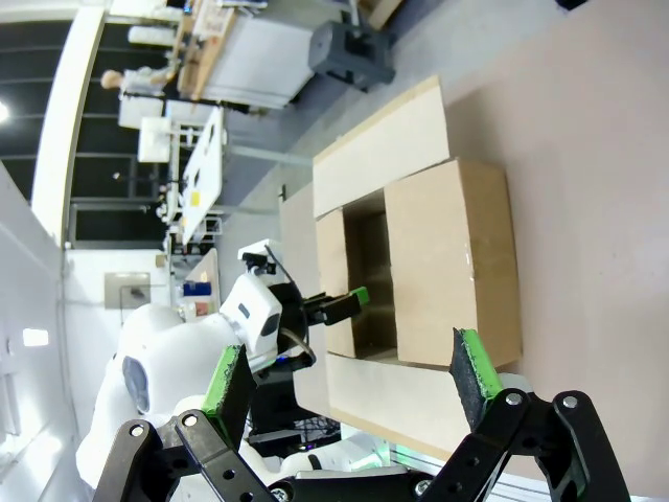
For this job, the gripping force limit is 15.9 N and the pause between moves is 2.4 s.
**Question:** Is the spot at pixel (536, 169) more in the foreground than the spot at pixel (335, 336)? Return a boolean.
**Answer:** true

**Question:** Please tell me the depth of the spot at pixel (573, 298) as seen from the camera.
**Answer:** around 37.8 centimetres

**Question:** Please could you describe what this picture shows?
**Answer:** A gripper with green-padded fingers is held near a cardboard box with its flaps open, while a white robot arm reaches towards the box from the other side in a workshop-like room.

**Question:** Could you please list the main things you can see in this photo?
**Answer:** I can see an open cardboard box, black gripper fingers with green pads, a white robot arm with its own gripper, and some tables and equipment in the background.

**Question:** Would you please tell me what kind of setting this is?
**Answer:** It looks like an indoor workshop or lab, with a plain, light brownish work surface in the foreground.

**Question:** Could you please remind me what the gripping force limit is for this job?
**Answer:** The gripping force limit for this job is 15.9 N.

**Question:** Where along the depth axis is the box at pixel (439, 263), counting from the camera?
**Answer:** around 42.9 centimetres

